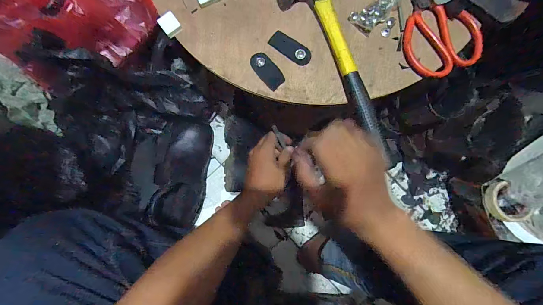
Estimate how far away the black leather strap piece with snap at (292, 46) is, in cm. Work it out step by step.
Edge pixels: (272, 36), (310, 61)
Actual span: about 6.4 cm
Span in pixels = sqrt((310 - 272)^2 + (61 - 36)^2) = 45 px
Focal length: about 270 px
Distance = focal length * actual span / span in pixels = 270 * 6.4 / 45 = 38.4 cm
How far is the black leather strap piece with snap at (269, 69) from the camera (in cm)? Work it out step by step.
Edge pixels: (252, 55), (280, 85)
Actual span: about 5.7 cm
Span in pixels = sqrt((280 - 252)^2 + (85 - 55)^2) = 41 px
Distance = focal length * actual span / span in pixels = 270 * 5.7 / 41 = 37.5 cm
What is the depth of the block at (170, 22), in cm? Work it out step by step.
Edge pixels: (162, 14), (176, 33)
Actual span: about 3.4 cm
Span in pixels = sqrt((176 - 162)^2 + (33 - 14)^2) = 24 px
Distance = focal length * actual span / span in pixels = 270 * 3.4 / 24 = 38.2 cm
